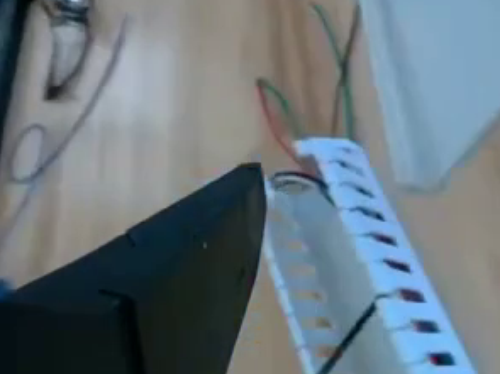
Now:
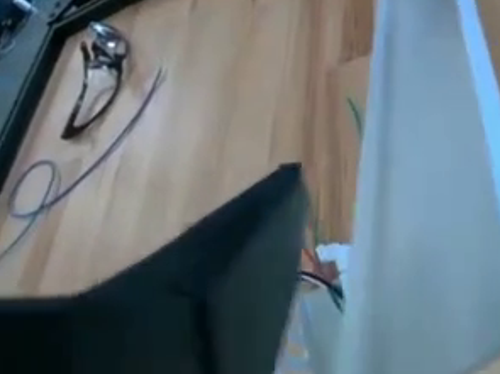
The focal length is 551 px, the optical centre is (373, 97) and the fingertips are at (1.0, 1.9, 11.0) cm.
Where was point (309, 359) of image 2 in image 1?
[308, 251]
